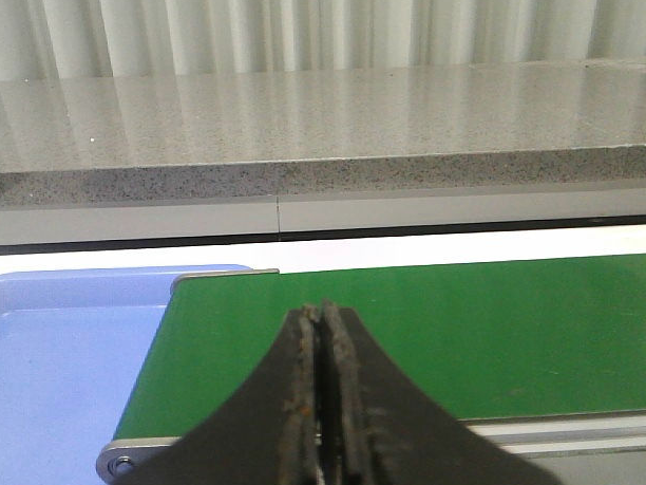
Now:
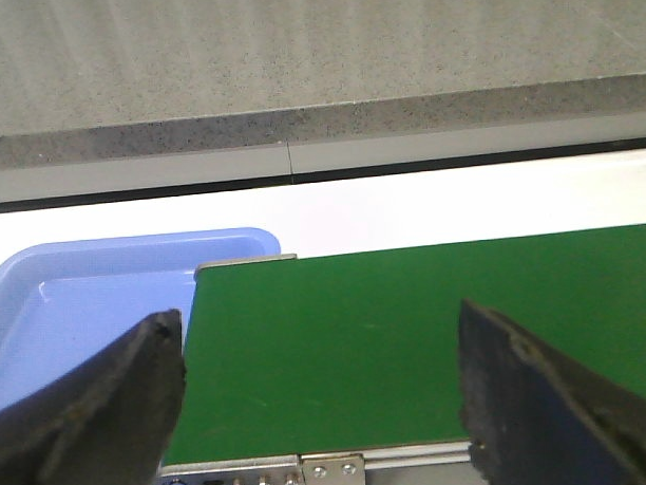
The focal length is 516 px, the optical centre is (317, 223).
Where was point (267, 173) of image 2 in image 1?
[255, 229]
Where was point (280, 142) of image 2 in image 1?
[270, 194]
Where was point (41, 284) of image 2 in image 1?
[5, 314]
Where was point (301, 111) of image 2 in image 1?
[292, 164]
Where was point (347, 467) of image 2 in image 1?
hidden
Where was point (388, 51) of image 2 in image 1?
[377, 128]
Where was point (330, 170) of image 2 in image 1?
[318, 230]
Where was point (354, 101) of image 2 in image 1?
[343, 158]
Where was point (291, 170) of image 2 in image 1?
[279, 228]
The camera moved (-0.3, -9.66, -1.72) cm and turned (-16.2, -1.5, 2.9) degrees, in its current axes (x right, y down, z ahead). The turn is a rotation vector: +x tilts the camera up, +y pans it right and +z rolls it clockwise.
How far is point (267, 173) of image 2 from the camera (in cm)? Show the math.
In image 1: (255, 229)
Lens distortion: small
Corrected for the turn = (255, 229) rotated by (16.2, 1.5, -2.9) degrees = (263, 83)
Disparity in y = 83 - 173 = -90 px
Pixels from centre = 83 - 223 = -140 px
Depth = (focal length * move down - pixels from centre * move ahead) / disparity = (516 * (-9.66) - (-140) * (-1.72)) / (-90) = (-4984.56 - 240.8) / (-90) = -5225.36 / (-90) = 58.1 cm
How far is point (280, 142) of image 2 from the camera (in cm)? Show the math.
In image 1: (270, 194)
Lens distortion: small
Corrected for the turn = (270, 194) rotated by (16.2, 1.5, -2.9) degrees = (276, 44)
Disparity in y = 44 - 142 = -98 px
Pixels from centre = 44 - 223 = -179 px
Depth = (focal length * move down - pixels from centre * move ahead) / disparity = (516 * (-9.66) - (-179) * (-1.72)) / (-98) = (-4984.56 - 307.88) / (-98) = -5292.44 / (-98) = 54.0 cm
